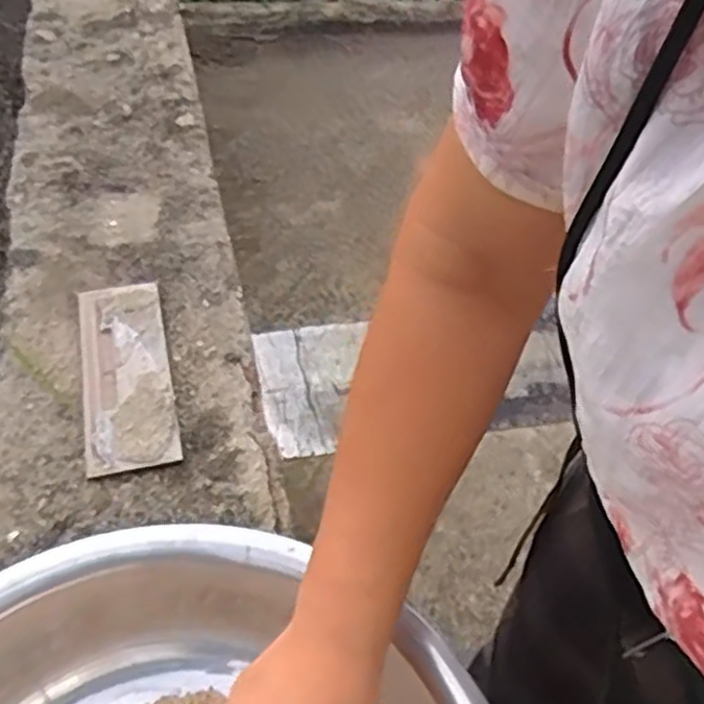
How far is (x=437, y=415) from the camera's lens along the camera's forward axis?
1.195 feet

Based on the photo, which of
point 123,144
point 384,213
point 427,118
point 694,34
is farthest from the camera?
point 427,118

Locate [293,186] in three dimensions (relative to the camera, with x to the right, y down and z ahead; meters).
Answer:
(-0.157, -0.444, 2.037)

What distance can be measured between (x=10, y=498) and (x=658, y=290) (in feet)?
1.826

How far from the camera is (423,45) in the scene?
2.693m

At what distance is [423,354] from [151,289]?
0.499 m

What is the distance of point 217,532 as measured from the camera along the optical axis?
1.560 ft

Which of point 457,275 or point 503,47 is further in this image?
point 457,275

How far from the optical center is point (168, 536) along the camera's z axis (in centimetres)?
47.4

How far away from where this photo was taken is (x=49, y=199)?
0.900 metres

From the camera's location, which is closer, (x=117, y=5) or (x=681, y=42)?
(x=681, y=42)

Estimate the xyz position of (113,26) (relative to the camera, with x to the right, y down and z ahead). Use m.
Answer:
(-0.389, -0.530, 1.236)

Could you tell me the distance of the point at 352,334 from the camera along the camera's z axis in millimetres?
1623

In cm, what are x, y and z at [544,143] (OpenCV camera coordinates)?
(7.2, -7.7, 28.3)

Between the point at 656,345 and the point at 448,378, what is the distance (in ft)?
0.484

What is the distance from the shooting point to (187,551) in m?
0.476

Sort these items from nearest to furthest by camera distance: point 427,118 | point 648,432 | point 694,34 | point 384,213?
point 694,34 < point 648,432 < point 384,213 < point 427,118

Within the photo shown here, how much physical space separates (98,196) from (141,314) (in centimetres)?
23.5

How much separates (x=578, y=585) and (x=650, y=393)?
34.8 centimetres

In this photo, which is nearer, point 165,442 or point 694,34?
point 694,34

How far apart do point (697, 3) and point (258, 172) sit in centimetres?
194.2

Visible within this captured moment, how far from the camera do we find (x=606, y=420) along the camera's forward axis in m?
0.245

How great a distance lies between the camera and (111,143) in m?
0.988
